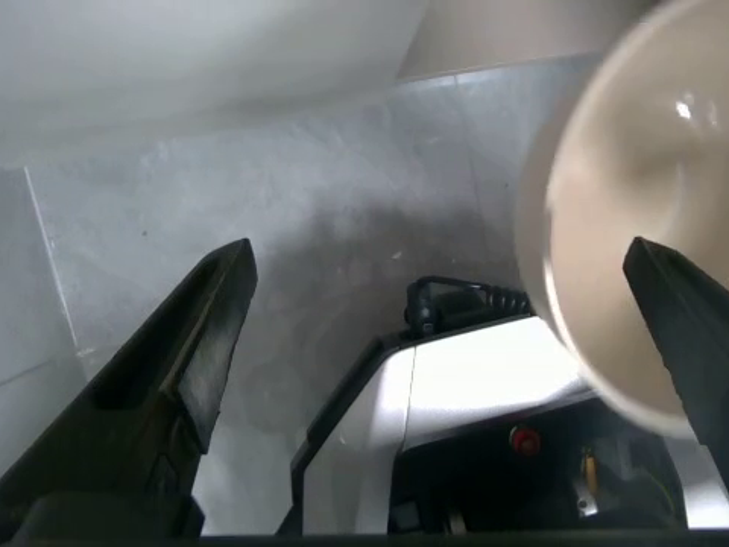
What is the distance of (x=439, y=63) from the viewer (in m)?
0.537

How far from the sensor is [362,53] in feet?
1.237

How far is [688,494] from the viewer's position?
473 mm

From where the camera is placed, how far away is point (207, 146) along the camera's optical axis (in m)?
0.650

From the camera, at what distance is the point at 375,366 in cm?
45.8

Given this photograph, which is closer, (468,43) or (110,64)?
(110,64)

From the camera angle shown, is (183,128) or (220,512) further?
(220,512)

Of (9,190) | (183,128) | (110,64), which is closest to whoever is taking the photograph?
(110,64)

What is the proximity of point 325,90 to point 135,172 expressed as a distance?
315 millimetres

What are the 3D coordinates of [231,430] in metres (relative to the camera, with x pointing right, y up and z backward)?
(-0.178, -0.213, -0.683)

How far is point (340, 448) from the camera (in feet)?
1.524

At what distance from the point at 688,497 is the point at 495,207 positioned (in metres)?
0.415

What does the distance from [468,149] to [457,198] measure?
0.068m

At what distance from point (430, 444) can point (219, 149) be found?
1.462 feet

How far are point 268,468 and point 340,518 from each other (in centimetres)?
25.2

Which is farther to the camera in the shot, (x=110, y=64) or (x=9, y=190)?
(x=9, y=190)

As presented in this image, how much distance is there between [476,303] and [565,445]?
169 mm

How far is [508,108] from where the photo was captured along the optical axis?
0.680 meters

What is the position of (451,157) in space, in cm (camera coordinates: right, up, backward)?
(12.1, 16.0, -68.0)

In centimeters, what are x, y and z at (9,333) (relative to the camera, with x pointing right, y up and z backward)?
(-36.9, -6.3, -54.7)

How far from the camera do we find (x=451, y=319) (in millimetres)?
480

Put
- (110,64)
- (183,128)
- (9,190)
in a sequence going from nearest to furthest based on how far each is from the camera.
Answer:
1. (110,64)
2. (183,128)
3. (9,190)

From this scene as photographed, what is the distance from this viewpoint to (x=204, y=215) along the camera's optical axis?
659 millimetres
